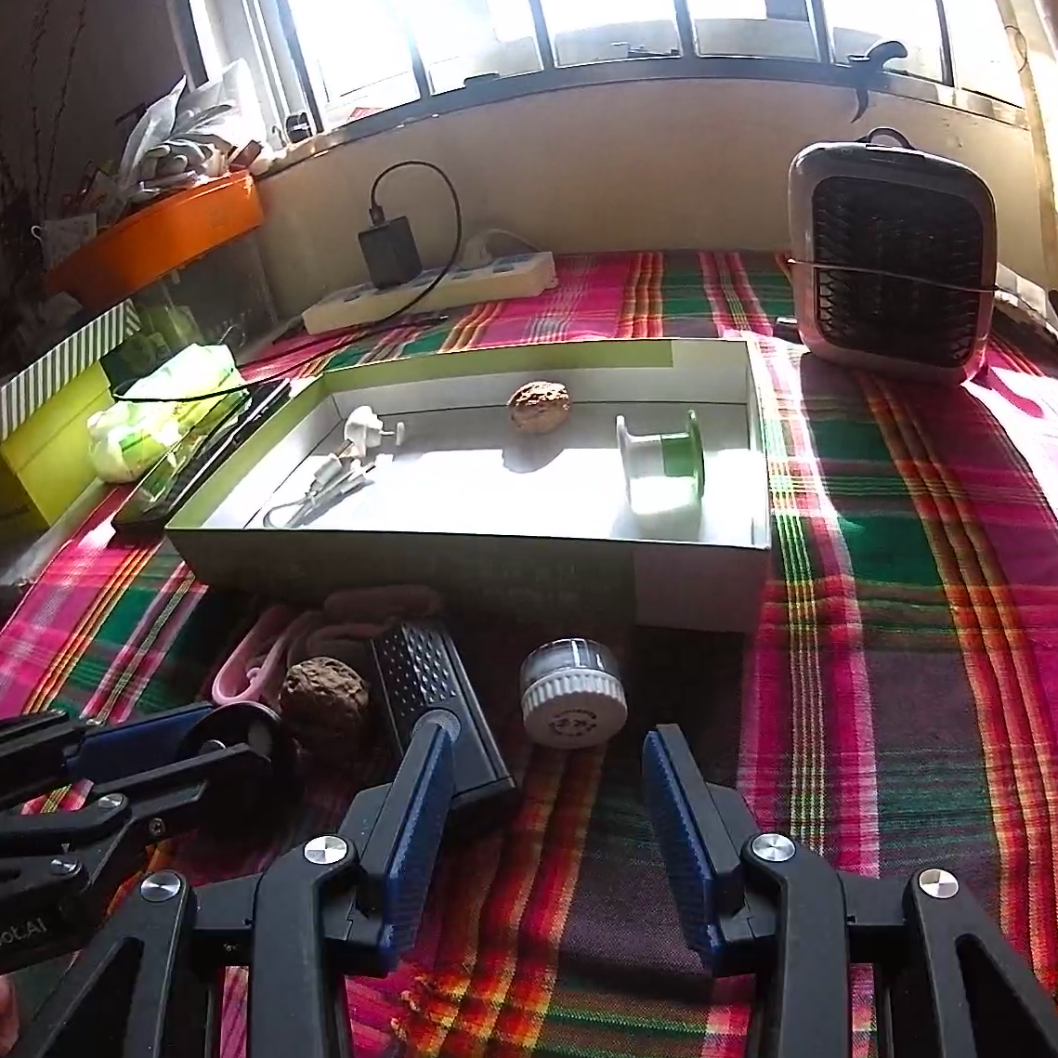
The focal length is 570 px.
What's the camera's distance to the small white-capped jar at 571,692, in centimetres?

Roughly 13.7 cm.

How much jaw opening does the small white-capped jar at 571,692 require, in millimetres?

Roughly 26 mm.

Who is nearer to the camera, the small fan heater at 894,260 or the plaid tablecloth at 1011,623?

The plaid tablecloth.

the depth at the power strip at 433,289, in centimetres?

Roughly 45.9 cm.

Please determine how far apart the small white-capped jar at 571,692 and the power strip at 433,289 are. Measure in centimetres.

Roughly 45.3 cm.

